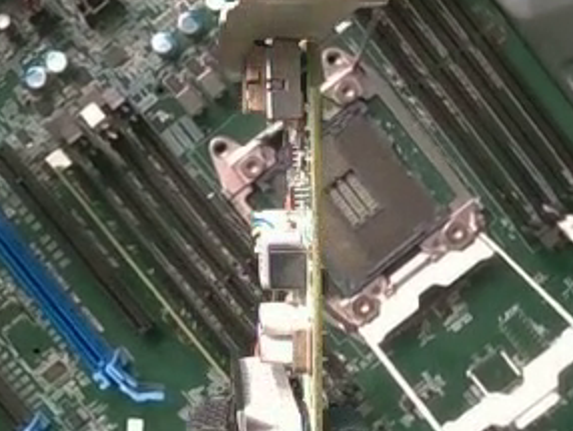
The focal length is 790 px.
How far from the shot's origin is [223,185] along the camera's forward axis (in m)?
0.307

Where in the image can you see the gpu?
(291,299)

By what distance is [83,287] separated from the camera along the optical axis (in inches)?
12.00

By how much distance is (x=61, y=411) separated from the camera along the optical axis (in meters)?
0.309

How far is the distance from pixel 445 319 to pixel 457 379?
25mm

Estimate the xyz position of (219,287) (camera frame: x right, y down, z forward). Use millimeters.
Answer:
(-26, 28, 309)

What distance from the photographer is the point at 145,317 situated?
0.301 meters

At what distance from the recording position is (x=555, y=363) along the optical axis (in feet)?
0.901

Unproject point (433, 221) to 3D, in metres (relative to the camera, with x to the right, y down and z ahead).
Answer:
(0.057, 0.002, 0.314)

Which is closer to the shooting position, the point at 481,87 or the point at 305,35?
the point at 305,35

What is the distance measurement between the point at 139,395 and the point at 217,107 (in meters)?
0.114

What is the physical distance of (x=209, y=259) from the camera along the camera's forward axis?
306 millimetres

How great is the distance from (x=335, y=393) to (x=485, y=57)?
5.70 inches

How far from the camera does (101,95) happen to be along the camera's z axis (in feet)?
0.965

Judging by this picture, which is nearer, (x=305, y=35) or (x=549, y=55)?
(x=305, y=35)

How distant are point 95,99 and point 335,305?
12.3 cm

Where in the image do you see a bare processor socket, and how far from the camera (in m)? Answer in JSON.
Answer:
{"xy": [405, 231], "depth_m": 0.313}

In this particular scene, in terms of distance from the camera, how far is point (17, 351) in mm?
306

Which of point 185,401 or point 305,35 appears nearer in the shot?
point 305,35
